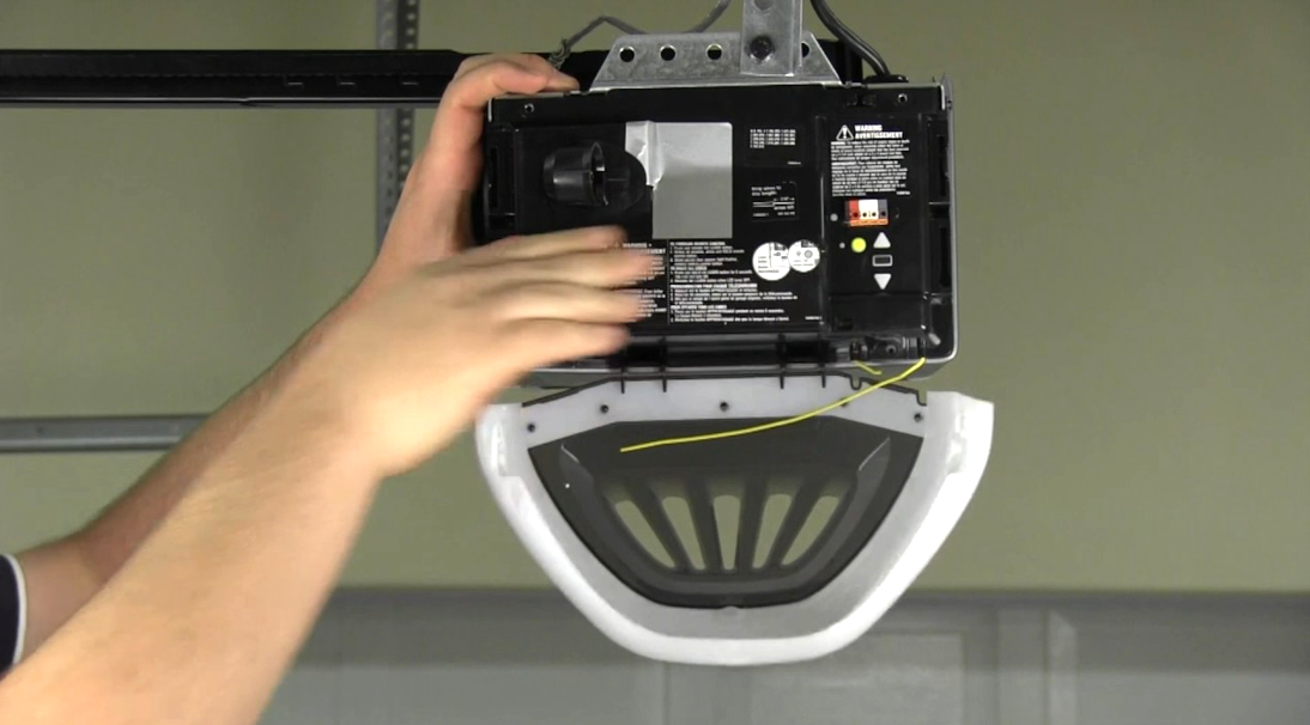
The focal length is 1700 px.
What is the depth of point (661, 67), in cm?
94.4
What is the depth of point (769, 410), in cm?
96.0
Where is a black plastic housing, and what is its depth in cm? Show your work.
Location: (811, 205)
Edge pixels: (485, 165), (952, 251)
Span in the image = √((952 − 485)² + (251 − 165)²) = 475 px
True span ≈ 26.2 cm
Depth = focal length × true span ÷ span in the image = 1700 × 26.2 ÷ 475 = 93.8 cm
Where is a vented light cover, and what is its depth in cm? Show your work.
Location: (733, 506)
Edge pixels: (501, 506), (964, 506)
Span in the image = 964 − 501 = 463 px
True span ≈ 26.9 cm
Depth = focal length × true span ÷ span in the image = 1700 × 26.9 ÷ 463 = 98.8 cm
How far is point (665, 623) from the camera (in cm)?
98.4
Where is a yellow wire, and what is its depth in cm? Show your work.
Location: (783, 421)
Edge pixels: (618, 450), (925, 361)
Span in the image = √((925 − 618)² + (450 − 361)²) = 320 px
True span ≈ 17.9 cm
Depth = focal length × true span ÷ span in the image = 1700 × 17.9 ÷ 320 = 95.1 cm
